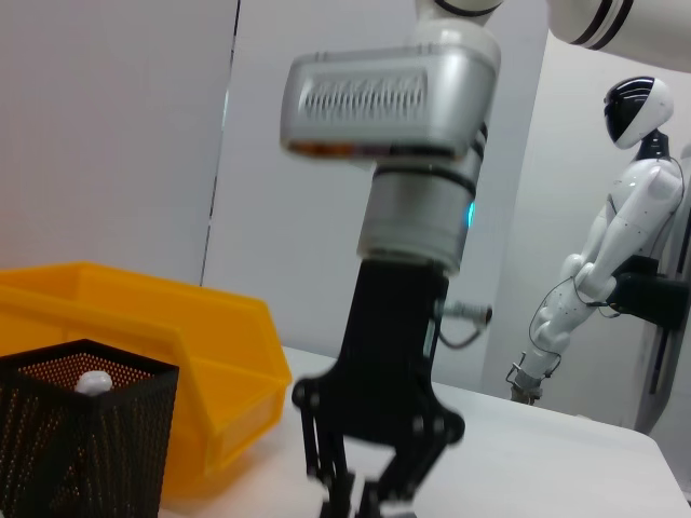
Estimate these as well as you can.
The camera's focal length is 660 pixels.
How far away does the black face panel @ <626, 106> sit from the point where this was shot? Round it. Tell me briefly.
The black face panel @ <626, 106> appears at a camera distance of 190 centimetres.
